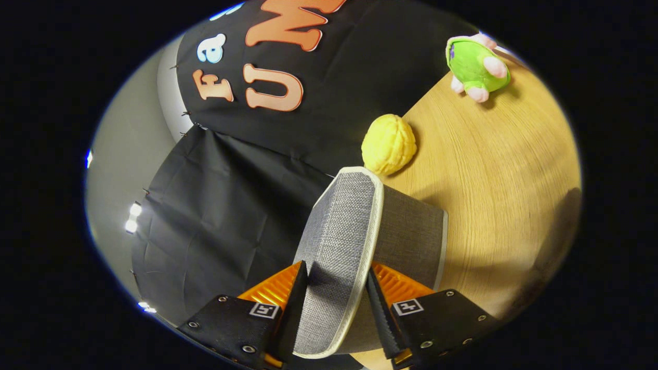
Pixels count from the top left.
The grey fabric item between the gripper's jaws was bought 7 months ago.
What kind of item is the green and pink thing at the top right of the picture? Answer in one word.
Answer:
Toy
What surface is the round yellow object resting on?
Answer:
A wooden table
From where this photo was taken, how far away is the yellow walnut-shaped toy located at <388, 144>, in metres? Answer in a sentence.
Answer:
The distance between the lens and the yellow walnut-shaped toy located at <388, 144> is 0.330 m.
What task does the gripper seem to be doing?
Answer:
Gripping a grey fabric container
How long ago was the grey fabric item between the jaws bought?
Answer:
7 months ago
